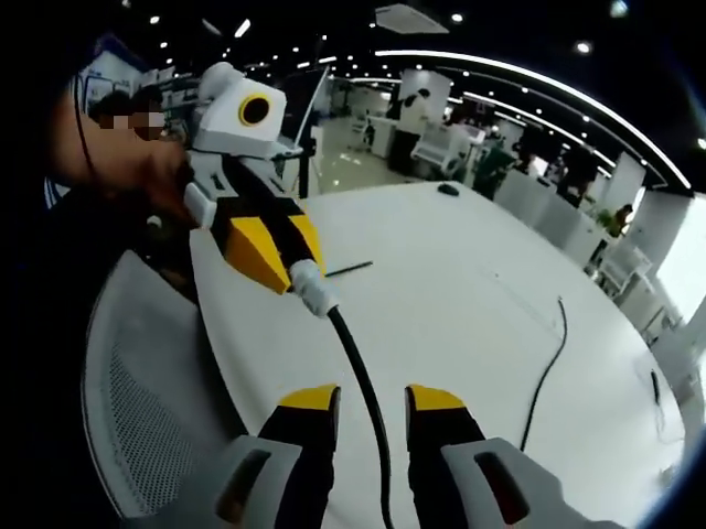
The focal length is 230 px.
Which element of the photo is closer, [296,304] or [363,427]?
[363,427]

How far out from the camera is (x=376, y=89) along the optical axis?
4386 millimetres

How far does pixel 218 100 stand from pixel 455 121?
12.184 feet

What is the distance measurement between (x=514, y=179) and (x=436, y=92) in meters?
5.190

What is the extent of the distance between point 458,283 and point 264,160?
435 mm

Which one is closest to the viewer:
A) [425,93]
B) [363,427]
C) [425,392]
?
[425,392]

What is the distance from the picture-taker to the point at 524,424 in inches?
9.70

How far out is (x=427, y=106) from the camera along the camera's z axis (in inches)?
100.52

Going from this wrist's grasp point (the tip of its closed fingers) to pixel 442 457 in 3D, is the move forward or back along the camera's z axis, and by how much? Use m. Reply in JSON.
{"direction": "back", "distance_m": 0.078}

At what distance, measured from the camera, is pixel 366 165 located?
349.4 cm

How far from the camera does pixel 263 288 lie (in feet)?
1.240

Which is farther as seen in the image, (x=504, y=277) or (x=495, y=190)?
(x=495, y=190)

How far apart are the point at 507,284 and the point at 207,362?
0.647 metres

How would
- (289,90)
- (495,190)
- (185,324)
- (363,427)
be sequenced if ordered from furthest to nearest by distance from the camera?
(495,190) > (289,90) > (185,324) > (363,427)

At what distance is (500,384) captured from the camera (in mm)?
305

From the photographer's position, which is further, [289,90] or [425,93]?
[425,93]

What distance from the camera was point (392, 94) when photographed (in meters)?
4.349

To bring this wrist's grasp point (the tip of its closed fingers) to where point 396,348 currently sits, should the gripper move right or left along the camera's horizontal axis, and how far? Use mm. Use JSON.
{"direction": "right", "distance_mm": 46}

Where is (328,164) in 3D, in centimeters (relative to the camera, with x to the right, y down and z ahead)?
(-54.5, -168.0, 328.5)

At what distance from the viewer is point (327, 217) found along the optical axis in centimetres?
58.5

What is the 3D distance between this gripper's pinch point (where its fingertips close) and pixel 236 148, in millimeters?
203

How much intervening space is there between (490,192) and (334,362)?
2.426m

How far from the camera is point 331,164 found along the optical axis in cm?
327.6

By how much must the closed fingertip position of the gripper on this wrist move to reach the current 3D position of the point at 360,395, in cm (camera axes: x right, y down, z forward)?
(-0.9, 9.6, 14.9)

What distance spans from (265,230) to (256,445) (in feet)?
0.379

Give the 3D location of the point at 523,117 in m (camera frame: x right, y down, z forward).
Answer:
(4.013, -3.940, 3.814)

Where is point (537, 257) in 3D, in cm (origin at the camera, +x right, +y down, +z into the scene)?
(62.4, -6.0, 66.7)
